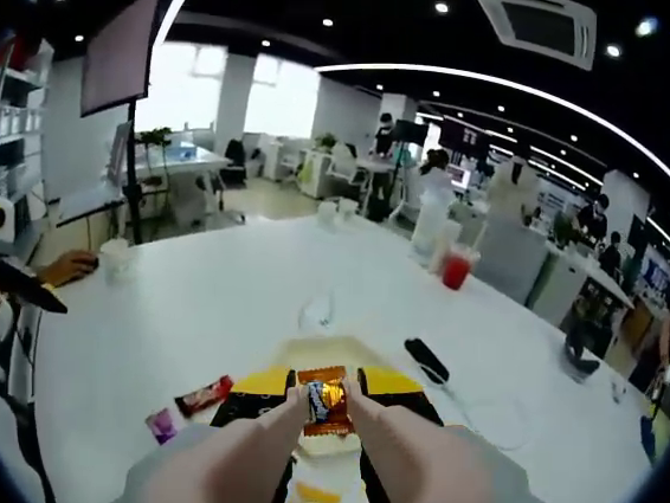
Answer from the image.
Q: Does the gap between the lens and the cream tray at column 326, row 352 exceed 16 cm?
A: Yep.
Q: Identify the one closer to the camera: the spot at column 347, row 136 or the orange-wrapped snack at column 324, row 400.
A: The orange-wrapped snack at column 324, row 400.
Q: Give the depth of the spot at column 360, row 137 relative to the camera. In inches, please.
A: 244.7 in.
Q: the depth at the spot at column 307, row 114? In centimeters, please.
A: 517.0 cm.
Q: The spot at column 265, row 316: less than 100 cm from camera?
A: Yep.
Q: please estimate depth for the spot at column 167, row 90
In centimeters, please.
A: 296.7 cm.
